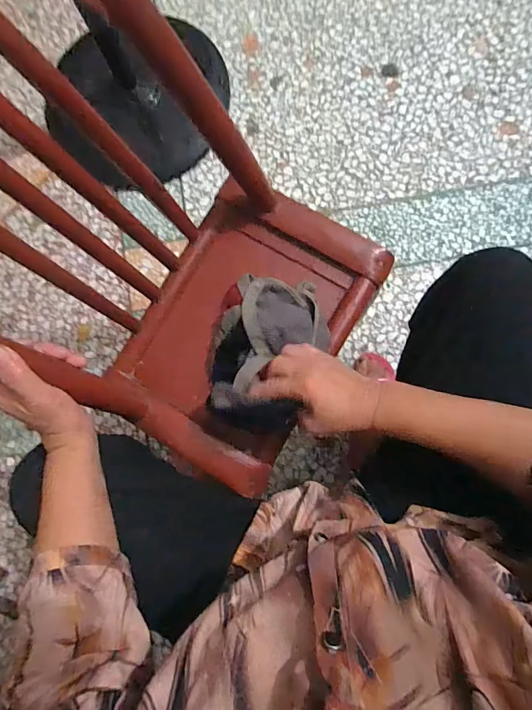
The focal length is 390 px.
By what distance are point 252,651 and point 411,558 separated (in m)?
0.128

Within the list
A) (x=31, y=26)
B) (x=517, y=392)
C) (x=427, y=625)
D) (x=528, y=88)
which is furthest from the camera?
(x=31, y=26)

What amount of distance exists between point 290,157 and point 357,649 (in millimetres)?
912

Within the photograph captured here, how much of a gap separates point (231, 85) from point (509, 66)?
629 mm

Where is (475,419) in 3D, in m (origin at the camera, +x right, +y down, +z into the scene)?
(0.192, 0.059, 0.360)

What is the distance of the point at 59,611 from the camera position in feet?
1.063

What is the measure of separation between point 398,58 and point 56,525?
111.8 centimetres

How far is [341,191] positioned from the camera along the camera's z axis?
2.892 feet

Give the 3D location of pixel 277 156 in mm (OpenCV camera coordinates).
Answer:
(27, -454, 901)

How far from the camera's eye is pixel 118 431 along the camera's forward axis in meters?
0.848

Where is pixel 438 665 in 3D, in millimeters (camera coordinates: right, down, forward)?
(92, 167, 211)

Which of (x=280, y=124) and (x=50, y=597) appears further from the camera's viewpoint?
(x=280, y=124)

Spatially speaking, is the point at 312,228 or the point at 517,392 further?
the point at 312,228

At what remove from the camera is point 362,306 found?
53.4 cm

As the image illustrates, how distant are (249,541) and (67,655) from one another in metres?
0.195

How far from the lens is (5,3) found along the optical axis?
102.1cm

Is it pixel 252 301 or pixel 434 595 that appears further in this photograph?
pixel 252 301

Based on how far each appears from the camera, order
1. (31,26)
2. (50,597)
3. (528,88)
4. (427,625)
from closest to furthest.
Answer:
(427,625), (50,597), (528,88), (31,26)

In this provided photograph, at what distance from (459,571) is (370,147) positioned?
2.914ft

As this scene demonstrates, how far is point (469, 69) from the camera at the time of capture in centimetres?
88.8

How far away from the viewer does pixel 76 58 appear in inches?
39.35

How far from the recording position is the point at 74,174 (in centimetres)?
38.1

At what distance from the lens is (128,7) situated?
0.329 m
